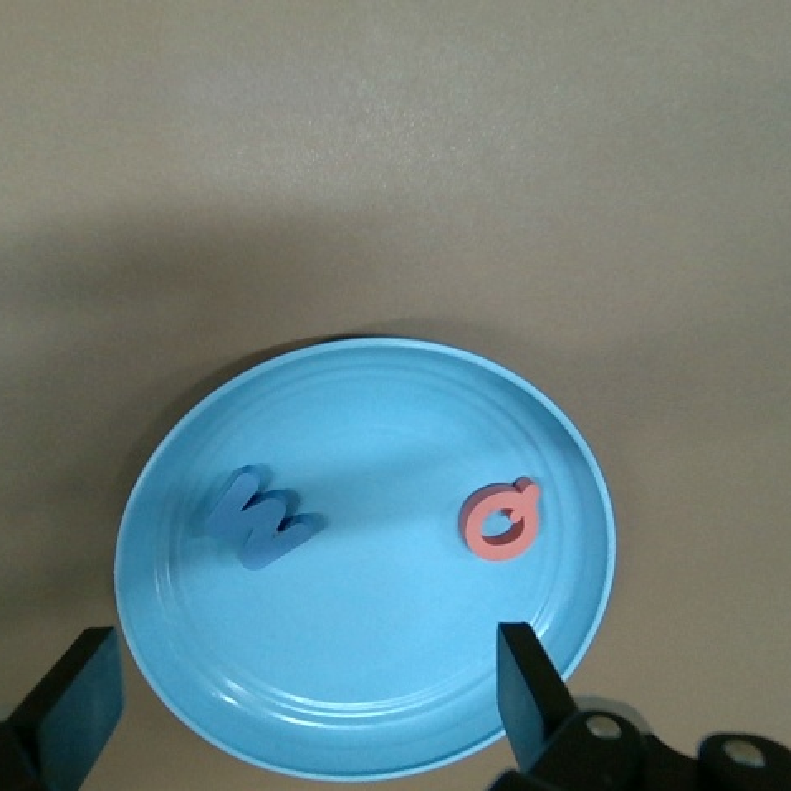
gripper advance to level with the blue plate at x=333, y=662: 11.3 cm
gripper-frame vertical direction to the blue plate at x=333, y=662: down
